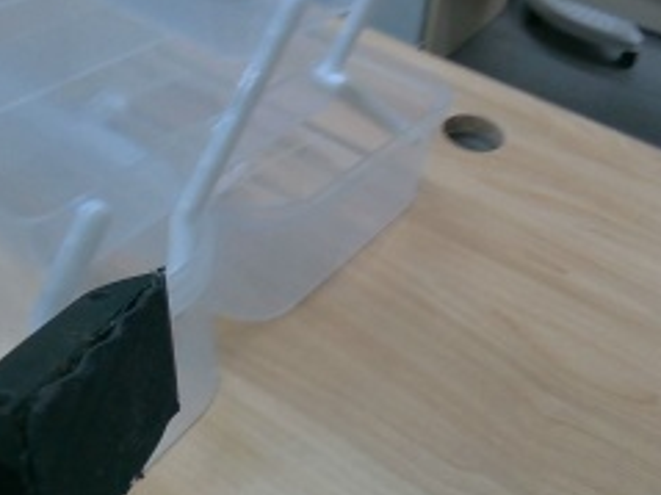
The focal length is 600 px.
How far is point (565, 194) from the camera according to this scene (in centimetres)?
41.7

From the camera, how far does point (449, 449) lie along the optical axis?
0.919 ft

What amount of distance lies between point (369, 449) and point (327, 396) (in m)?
0.034

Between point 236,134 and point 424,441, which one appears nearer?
point 236,134

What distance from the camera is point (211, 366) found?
11.09 inches

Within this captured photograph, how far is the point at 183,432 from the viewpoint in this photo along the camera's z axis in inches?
11.05

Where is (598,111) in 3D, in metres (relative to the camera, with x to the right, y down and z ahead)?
(0.661, -0.334, 1.430)

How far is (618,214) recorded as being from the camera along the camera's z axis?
40.7cm

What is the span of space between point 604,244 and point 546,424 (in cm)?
14.9

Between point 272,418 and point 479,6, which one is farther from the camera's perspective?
point 479,6

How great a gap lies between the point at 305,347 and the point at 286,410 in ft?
0.124

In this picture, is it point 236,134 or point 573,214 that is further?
point 573,214

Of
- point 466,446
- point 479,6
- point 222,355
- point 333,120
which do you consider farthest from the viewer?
point 479,6

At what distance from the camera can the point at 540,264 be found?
14.49 inches

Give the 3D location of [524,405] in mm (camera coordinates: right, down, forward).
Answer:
(99, 81, 298)

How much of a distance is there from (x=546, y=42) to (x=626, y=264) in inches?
57.93

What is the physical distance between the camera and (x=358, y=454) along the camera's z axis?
27.6 centimetres

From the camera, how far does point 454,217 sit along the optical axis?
39.4cm

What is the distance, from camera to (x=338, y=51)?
25.3 centimetres

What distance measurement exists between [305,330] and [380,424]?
66 millimetres

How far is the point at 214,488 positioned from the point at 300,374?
0.222ft

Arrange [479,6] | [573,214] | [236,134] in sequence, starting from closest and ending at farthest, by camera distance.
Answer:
[236,134] < [573,214] < [479,6]

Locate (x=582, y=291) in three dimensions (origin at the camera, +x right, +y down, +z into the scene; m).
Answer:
(0.154, 0.027, 0.354)
